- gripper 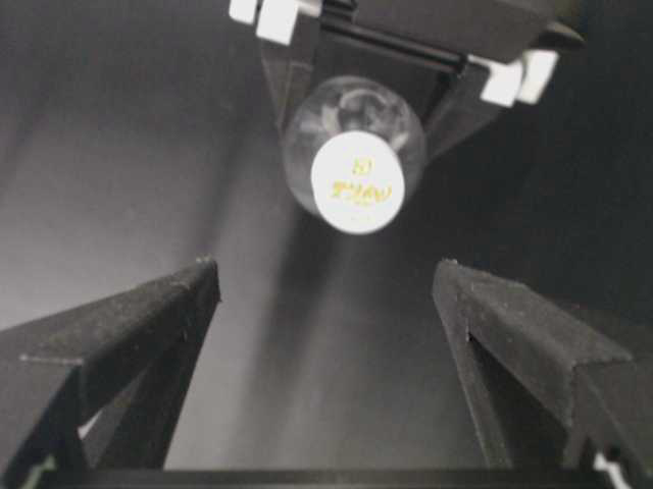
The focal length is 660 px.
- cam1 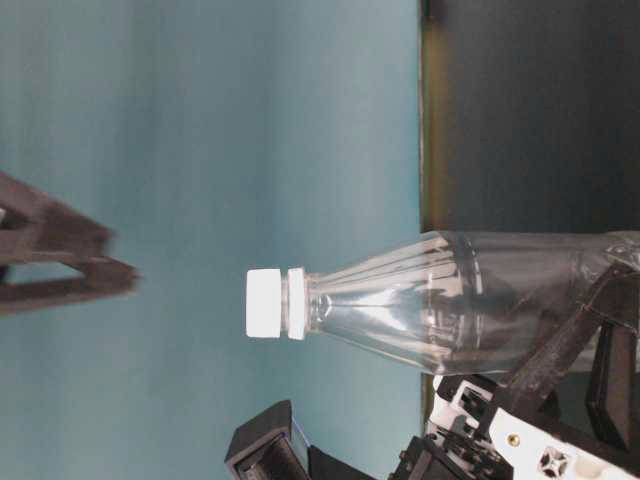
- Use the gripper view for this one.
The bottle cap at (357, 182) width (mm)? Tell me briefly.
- Just about 31 mm.
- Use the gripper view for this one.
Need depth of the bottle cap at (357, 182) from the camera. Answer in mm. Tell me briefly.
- 223 mm.
